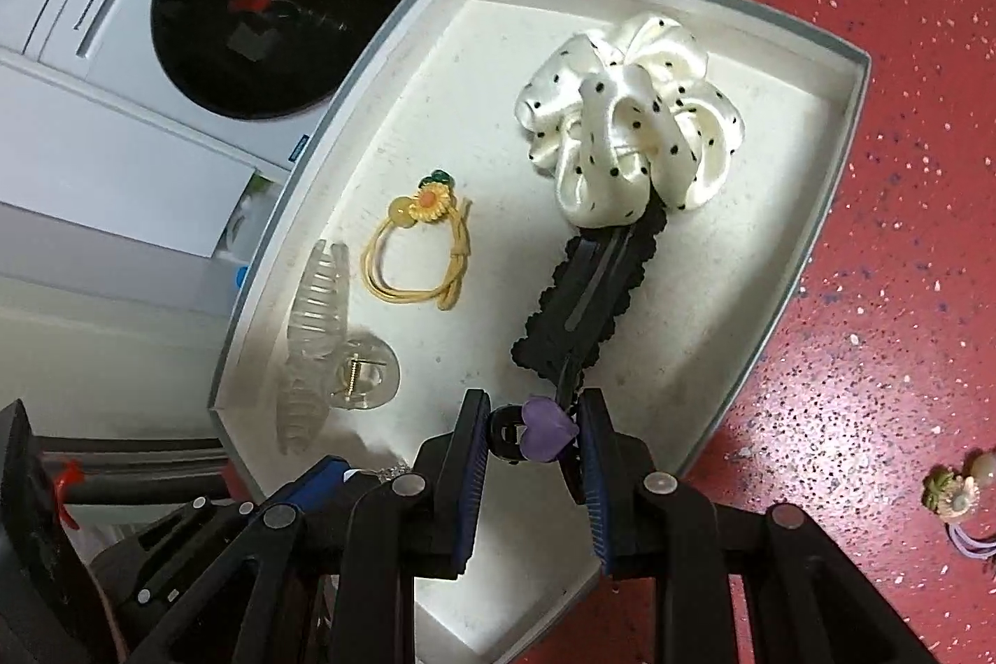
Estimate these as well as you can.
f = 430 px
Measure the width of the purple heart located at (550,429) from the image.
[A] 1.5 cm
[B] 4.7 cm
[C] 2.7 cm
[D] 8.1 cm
A
